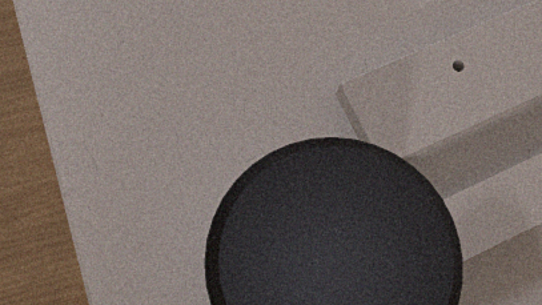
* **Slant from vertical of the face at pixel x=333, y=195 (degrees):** 90
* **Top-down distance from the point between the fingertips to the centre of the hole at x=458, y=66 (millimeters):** 152
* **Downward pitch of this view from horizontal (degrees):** 73
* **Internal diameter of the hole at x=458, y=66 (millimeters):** 6
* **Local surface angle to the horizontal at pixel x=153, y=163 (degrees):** 0
